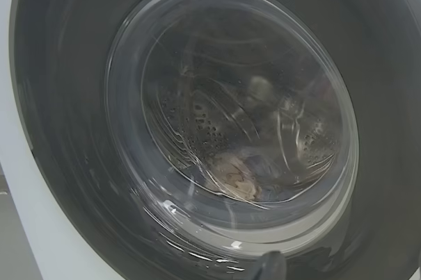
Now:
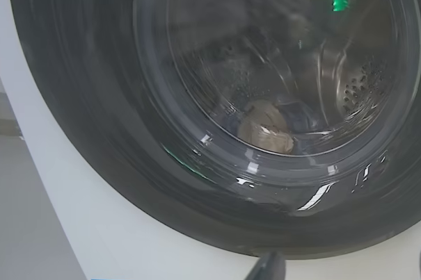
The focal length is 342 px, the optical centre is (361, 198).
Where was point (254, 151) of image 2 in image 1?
[220, 198]
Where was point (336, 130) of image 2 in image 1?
[298, 176]
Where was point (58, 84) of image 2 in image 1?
[53, 147]
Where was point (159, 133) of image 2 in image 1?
[137, 184]
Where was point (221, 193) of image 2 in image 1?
[192, 235]
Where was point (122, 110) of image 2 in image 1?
[106, 166]
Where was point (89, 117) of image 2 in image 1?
[77, 173]
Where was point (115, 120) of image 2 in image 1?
[100, 175]
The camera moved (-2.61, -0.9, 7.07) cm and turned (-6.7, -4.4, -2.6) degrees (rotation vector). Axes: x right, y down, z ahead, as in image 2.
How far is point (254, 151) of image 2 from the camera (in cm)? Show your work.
Match in image 1: (220, 198)
Lens distortion: small
With the camera's turn undone = (220, 198) rotated by (6.7, 4.4, 2.6) degrees = (250, 153)
Shift in x = 250 − 254 = -4 px, too small to triangulate
Depth by eye ≈ 42.4 cm
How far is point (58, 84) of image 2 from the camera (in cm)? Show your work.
Match in image 1: (53, 147)
Lens distortion: too large to triangulate
Depth by eye ≈ 28.2 cm
